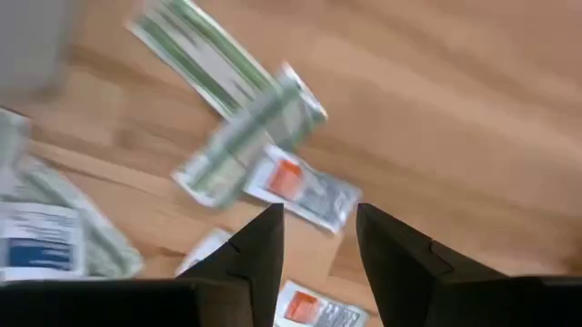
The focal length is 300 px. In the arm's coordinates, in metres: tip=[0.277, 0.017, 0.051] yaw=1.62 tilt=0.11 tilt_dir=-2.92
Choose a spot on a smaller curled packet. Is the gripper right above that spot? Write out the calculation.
Smaller curled packet: pixel (320, 196)
Spot straight below the gripper: (317, 167)
Error right in the image ≈ 0.003 m
Error up in the image ≈ -0.018 m
Image right, in the arm's axes = (cos(yaw), sin(yaw)) = (cos(1.62), sin(1.62)) = (-0.049, 0.999)
Image up, in the arm's axes = (-sin(yaw), cos(yaw)) = (-0.999, -0.049)
Move = error right × image right + error up × image up = 0.003 × (-0.049, 0.999) + (-0.018) × (-0.999, -0.049) = (0.018, 0.004) m
Target = tip + move = (0.277, 0.017) + (0.018, 0.004) = (0.295, 0.021) m
Distance to move = √(0.018² + 0.004²) = 0.018 m
Lined up (within 0.02 m)? 0.018 < 0.02, so yes
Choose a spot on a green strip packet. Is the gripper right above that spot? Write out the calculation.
Green strip packet: pixel (284, 114)
Spot straight below the gripper: (317, 167)
Error right in the image ≈ -0.019 m
Error up in the image ≈ 0.031 m
Image right, in the arm's axes = (cos(yaw), sin(yaw)) = (cos(1.62), sin(1.62)) = (-0.049, 0.999)
Image up, in the arm's axes = (-sin(yaw), cos(yaw)) = (-0.999, -0.049)
Move = error right × image right + error up × image up = -0.019 × (-0.049, 0.999) + 0.031 × (-0.999, -0.049) = (-0.030, -0.020) m
Target = tip + move = (0.277, 0.017) + (-0.030, -0.020) = (0.247, -0.003) m
Distance to move = √((-0.030)² + (-0.020)²) = 0.036 m
Lined up (within 0.02 m)? 0.036 ≥ 0.02, so no
